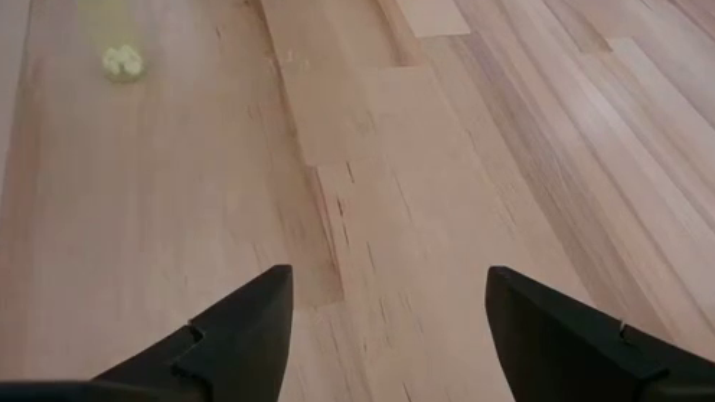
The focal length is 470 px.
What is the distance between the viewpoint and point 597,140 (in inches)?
10.88

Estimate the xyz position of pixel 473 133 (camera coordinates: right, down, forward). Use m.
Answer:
(0.066, -0.038, 0.267)

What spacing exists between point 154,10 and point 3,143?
0.124 m

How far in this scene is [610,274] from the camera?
0.741 feet

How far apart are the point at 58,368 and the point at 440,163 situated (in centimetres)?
19.4

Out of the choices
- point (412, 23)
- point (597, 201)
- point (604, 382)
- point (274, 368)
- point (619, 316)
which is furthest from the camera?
point (412, 23)

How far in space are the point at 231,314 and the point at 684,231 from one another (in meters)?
0.256

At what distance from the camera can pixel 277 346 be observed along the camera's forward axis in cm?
8.8

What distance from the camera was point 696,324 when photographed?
217mm

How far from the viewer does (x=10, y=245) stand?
19.7 centimetres

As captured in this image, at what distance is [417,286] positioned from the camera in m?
0.210

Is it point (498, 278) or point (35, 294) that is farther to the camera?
point (35, 294)

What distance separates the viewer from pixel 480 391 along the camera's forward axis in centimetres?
18.8

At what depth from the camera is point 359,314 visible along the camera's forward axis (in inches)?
7.85

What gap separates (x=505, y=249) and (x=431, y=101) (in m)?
0.101

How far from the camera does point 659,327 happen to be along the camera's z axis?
214 millimetres

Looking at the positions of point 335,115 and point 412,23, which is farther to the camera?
point 412,23

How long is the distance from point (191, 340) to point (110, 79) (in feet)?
0.775

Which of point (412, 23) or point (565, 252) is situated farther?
point (412, 23)

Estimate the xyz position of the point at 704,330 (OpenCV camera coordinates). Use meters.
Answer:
(0.160, 0.060, 0.216)

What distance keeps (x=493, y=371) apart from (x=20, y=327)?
0.622 ft

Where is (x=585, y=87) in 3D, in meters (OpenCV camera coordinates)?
(0.147, -0.073, 0.302)

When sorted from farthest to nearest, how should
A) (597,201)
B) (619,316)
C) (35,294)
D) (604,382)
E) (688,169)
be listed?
(688,169) → (597,201) → (619,316) → (35,294) → (604,382)
